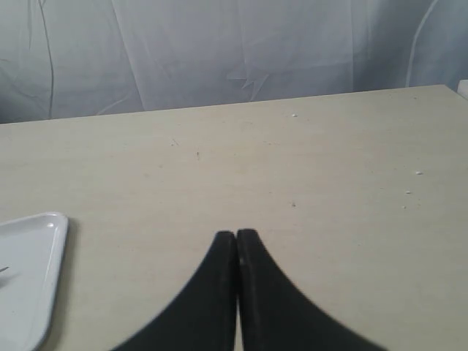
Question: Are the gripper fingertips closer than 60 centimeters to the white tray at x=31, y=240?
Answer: yes

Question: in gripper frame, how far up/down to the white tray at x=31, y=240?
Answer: down: 15.5 centimeters

